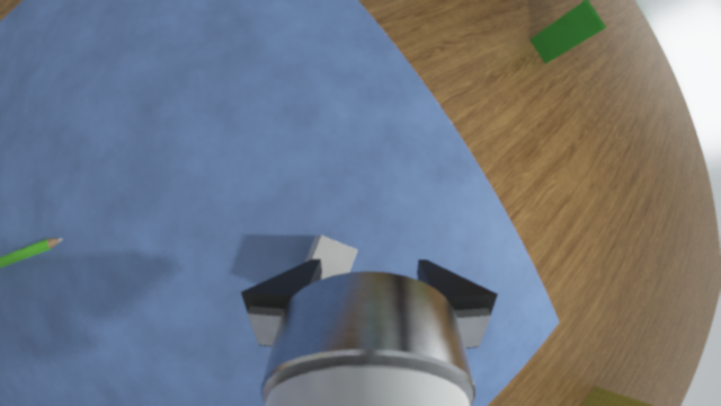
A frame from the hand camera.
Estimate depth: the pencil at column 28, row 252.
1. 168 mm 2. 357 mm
1.
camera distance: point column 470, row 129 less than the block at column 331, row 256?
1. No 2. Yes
1.
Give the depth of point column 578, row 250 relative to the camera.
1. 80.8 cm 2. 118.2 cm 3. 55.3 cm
2.
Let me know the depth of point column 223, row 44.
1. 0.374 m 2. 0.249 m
2.
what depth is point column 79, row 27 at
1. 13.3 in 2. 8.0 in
2.
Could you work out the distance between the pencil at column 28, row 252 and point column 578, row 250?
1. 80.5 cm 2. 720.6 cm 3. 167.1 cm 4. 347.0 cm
3.
